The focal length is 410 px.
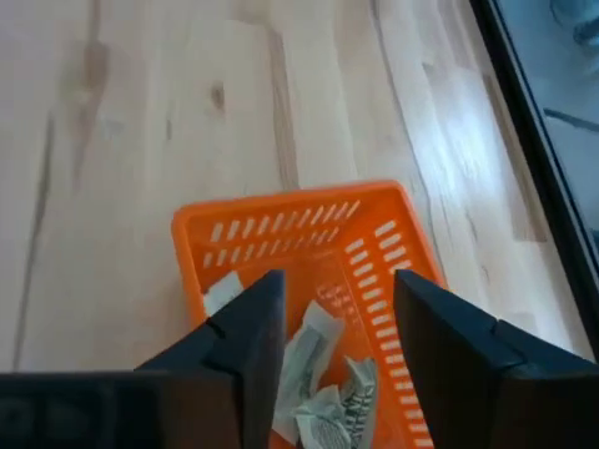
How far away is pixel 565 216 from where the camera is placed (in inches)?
12.86

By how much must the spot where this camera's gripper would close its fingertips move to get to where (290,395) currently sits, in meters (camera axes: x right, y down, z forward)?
(-0.018, 0.061, 0.079)

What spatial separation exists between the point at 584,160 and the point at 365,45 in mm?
2355

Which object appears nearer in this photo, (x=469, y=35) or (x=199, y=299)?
(x=199, y=299)

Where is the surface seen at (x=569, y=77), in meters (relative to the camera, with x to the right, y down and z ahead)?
(1.676, -0.909, 2.450)

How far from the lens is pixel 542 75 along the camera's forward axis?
2.325 m

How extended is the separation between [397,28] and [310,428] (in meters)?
0.324

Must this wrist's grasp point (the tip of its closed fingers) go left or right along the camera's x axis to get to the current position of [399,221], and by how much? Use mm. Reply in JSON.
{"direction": "right", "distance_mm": 36}

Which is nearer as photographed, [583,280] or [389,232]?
[389,232]

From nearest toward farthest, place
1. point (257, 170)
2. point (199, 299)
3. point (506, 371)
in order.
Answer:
1. point (506, 371)
2. point (199, 299)
3. point (257, 170)

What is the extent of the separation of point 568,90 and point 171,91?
2.823 meters

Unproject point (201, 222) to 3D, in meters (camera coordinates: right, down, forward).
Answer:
(-0.037, -0.001, 0.155)

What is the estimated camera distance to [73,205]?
0.620ft

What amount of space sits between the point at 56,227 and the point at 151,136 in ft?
0.219

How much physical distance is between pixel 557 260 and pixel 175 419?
14.03 inches

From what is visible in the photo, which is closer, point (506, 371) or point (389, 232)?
point (506, 371)

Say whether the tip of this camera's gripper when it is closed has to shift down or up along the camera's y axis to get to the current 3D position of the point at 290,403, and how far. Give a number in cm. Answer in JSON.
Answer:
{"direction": "down", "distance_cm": 6.4}

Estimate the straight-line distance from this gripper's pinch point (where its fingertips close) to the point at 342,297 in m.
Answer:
0.118

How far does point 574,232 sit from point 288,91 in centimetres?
25.3

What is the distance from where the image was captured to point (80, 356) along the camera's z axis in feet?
0.550

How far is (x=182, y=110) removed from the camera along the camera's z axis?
23.2 centimetres

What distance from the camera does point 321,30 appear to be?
30.9 cm

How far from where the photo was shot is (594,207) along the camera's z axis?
6.523 feet

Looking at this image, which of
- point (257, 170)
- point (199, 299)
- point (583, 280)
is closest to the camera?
point (199, 299)

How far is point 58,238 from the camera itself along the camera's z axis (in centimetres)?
18.1

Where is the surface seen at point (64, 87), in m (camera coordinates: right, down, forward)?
(-0.120, -0.070, 0.209)

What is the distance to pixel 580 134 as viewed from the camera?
2.232 m
